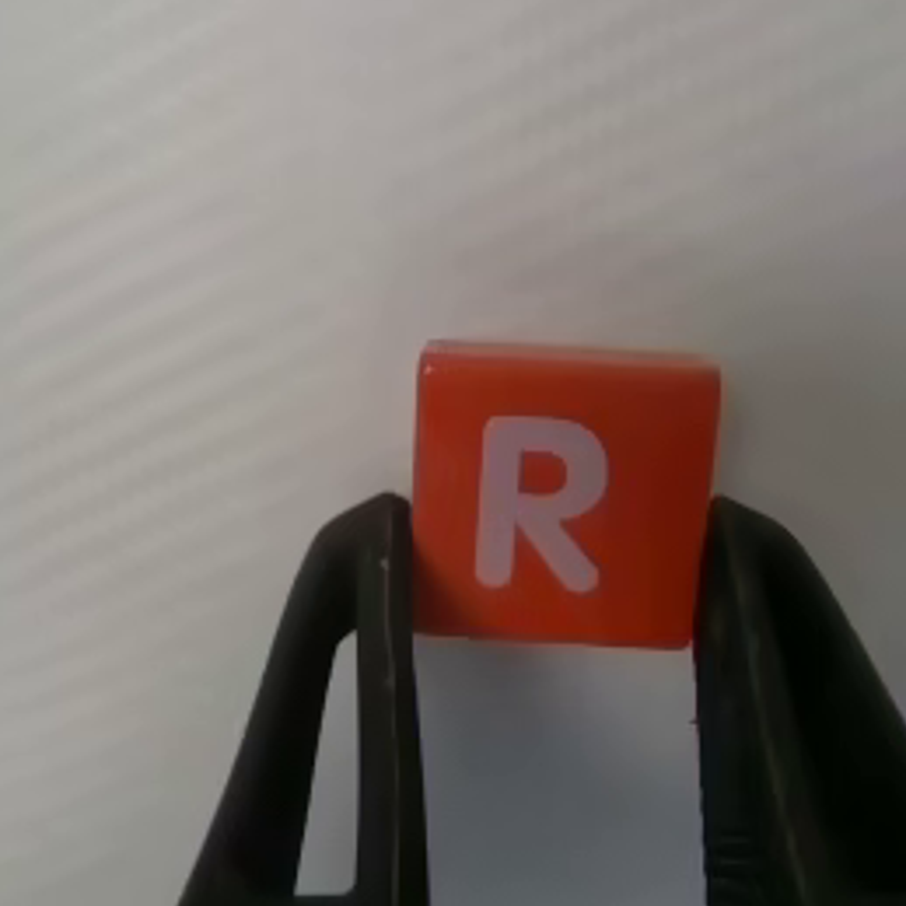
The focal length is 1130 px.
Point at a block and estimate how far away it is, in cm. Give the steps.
Pixel: (564, 432)
Endpoints: (415, 487), (709, 503)
Apparent span = sqrt((709 - 415)**2 + (503 - 487)**2) = 294 px
Physical span ~ 2.9 cm
Depth = focal length * physical span / apparent span = 1130 * 2.9 / 294 = 11.1 cm
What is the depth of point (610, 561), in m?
0.11
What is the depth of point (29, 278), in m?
0.13
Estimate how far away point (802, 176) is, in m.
0.12
